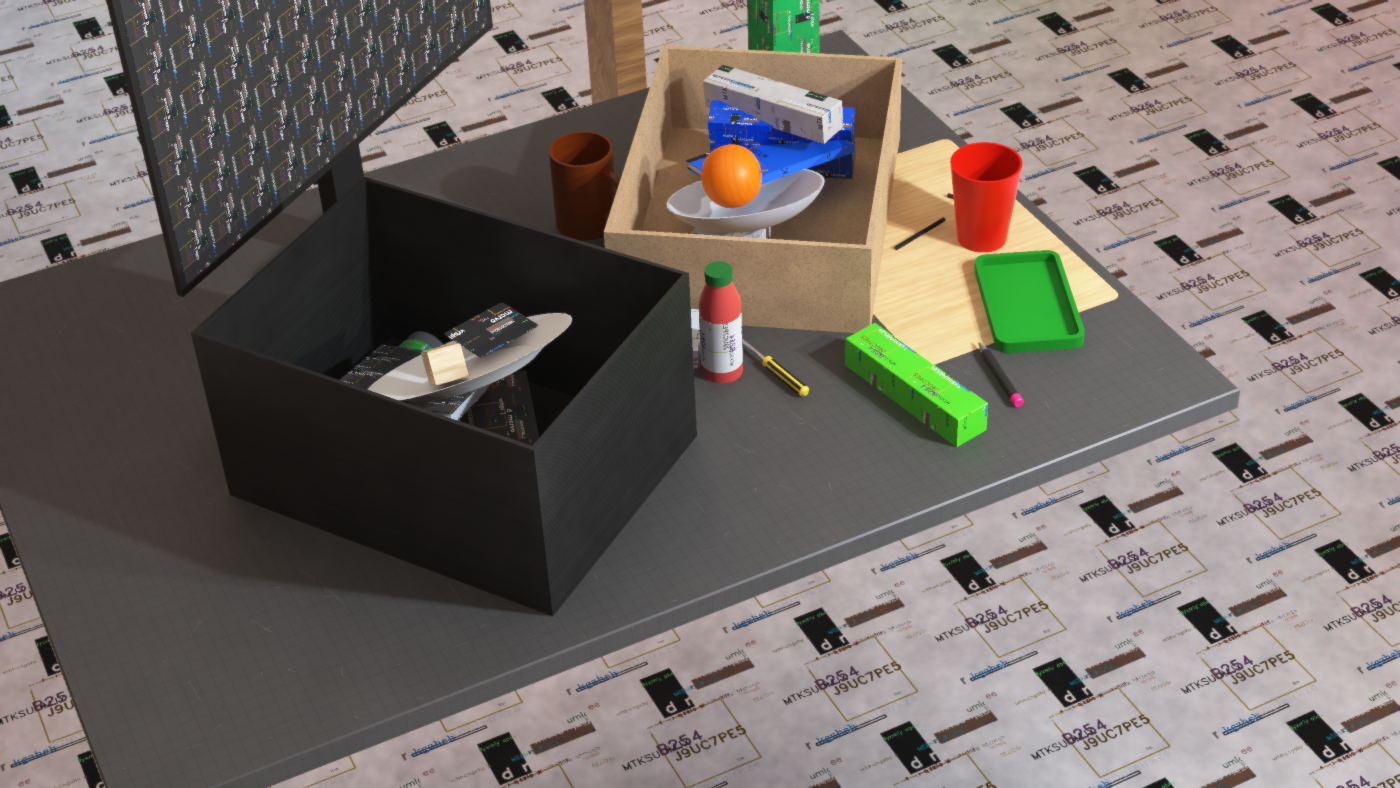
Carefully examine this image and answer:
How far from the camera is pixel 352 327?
7.874 feet

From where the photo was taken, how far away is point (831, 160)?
2.663m

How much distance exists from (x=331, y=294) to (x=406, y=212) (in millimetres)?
121

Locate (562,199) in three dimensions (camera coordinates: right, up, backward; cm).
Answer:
(-16.4, 23.2, -258.5)

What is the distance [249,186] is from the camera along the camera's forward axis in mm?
2358

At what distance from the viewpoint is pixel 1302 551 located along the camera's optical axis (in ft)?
10.669

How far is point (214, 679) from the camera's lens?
6.848 ft

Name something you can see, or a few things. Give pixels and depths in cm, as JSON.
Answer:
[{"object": "mug", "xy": [582, 183], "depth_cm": 256.0}, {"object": "card", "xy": [491, 329], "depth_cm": 223.8}]

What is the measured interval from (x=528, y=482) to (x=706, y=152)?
2.735 ft

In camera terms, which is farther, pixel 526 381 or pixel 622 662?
pixel 622 662

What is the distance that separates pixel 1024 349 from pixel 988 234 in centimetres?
18.8

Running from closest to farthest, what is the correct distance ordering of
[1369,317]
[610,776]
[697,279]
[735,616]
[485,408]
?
[485,408] → [697,279] → [610,776] → [735,616] → [1369,317]

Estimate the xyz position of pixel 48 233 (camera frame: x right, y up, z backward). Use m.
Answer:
(-1.204, 0.297, -4.000)

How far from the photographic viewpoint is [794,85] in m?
2.721

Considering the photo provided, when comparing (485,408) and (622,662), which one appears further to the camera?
(622,662)

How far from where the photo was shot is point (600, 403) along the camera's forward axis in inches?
82.38

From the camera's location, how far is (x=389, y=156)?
415.4 cm

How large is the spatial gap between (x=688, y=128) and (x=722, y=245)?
42.1 cm
